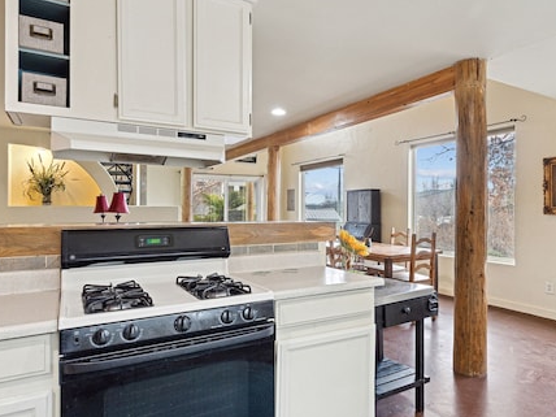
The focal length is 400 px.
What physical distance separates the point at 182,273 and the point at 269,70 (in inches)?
82.8

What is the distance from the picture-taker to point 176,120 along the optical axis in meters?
2.05

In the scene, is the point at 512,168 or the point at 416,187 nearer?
the point at 512,168

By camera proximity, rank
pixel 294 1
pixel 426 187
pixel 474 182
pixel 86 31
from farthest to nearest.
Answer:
pixel 426 187, pixel 474 182, pixel 294 1, pixel 86 31

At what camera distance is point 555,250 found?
425 cm

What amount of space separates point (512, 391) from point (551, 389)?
291 millimetres

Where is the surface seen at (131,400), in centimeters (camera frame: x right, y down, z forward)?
(-51, 68, 149)

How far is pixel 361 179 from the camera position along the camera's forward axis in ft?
22.7

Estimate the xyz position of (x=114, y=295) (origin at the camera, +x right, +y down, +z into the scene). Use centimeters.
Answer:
(-62, 33, 162)

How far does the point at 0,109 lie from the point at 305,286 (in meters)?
4.81

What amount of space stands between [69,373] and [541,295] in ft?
15.6

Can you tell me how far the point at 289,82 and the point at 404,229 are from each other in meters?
3.23

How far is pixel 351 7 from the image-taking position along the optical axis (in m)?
2.29

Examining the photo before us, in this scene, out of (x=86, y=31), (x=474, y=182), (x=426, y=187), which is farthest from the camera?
(x=426, y=187)

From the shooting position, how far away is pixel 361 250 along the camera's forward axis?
2.49 m

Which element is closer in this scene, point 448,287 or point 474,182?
point 474,182

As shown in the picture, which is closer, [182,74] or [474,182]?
[182,74]

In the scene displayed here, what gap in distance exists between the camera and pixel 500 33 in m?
2.49

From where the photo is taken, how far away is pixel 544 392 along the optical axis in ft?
8.56

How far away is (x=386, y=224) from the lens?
6346mm

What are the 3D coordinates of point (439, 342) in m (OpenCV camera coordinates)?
(1.53, 1.26, 3.68)

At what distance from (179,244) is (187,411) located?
2.58 feet

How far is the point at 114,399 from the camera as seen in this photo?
4.80 feet
